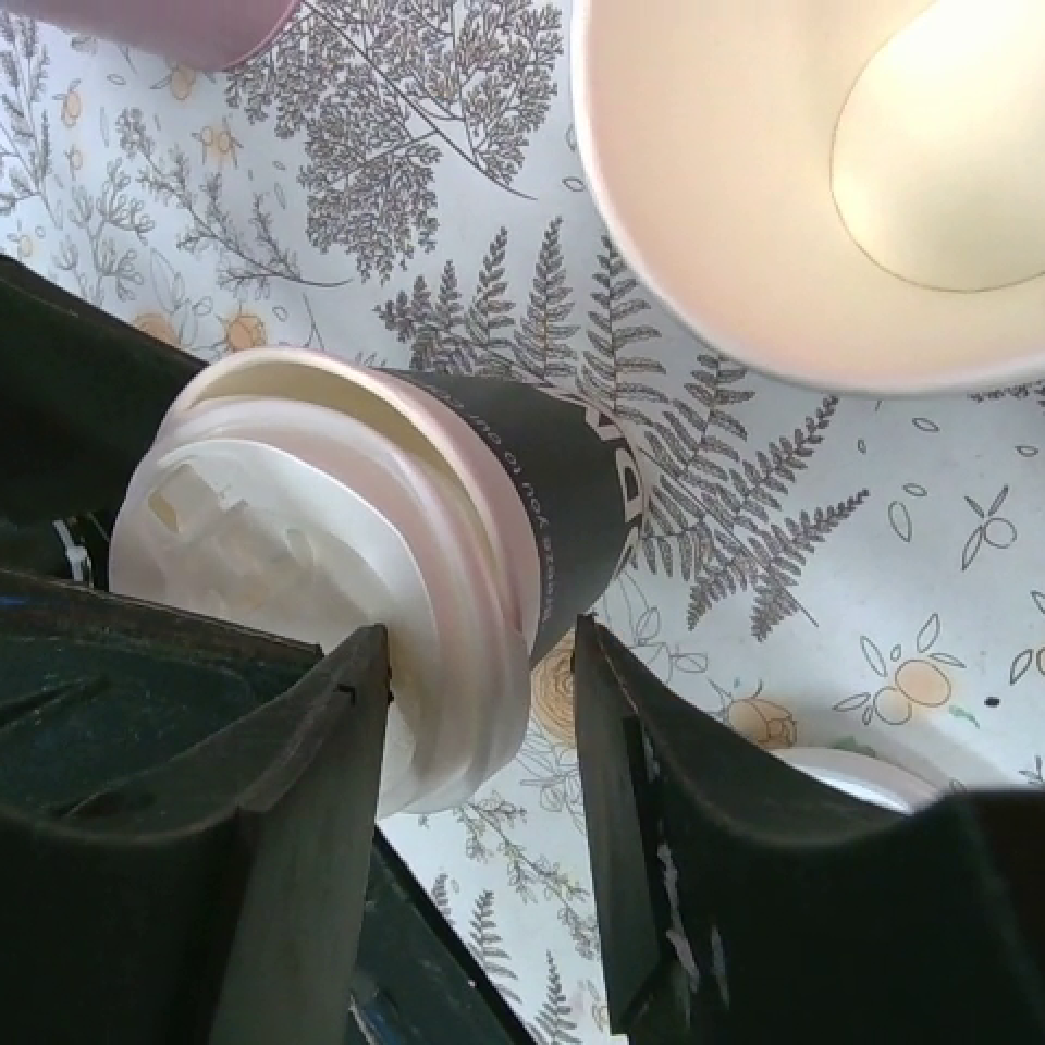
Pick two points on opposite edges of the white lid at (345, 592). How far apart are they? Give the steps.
Real span ≈ 8.9 cm
Edges: (160, 435), (519, 739)
Span in pixels = √((519 - 160)² + (739 - 435)²) = 470 px
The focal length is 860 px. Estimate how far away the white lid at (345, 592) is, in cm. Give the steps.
Depth = focal length · real span / span in pixels = 860 · 8.9 / 470 = 16.3 cm
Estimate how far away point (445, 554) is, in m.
0.145
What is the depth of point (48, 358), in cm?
18.5
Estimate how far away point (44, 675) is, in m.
0.118
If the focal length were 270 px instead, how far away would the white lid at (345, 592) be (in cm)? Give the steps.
Depth = focal length · real span / span in pixels = 270 · 8.9 / 470 = 5.1 cm
